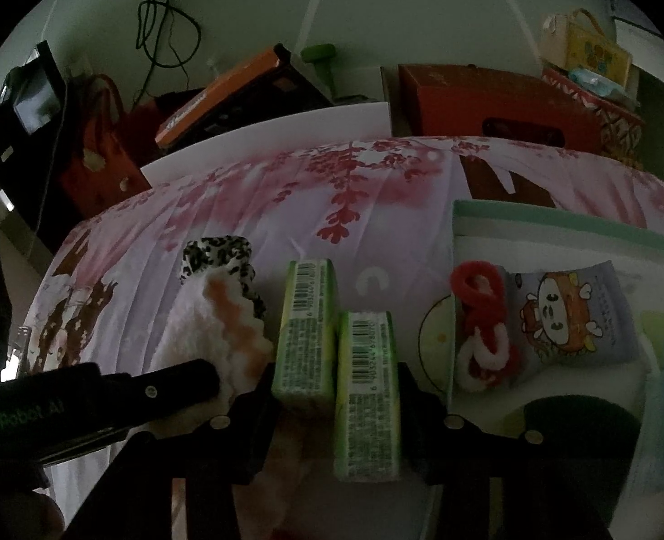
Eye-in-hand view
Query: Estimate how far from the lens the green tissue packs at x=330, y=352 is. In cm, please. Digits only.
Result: 10.1
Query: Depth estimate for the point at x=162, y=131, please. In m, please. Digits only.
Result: 0.335
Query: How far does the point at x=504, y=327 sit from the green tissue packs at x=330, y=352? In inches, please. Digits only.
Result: 3.0
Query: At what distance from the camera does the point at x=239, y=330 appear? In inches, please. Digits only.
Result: 4.8
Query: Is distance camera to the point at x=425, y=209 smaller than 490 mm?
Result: yes
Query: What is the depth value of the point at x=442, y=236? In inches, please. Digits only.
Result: 7.3
